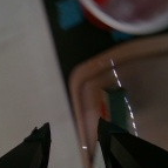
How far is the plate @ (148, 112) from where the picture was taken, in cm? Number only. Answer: 23.6
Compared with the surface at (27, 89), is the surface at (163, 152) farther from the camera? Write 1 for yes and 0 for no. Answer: 0
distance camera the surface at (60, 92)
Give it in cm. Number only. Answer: 22.5
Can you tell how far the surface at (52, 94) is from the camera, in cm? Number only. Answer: 22.4
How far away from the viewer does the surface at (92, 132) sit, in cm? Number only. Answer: 23.1
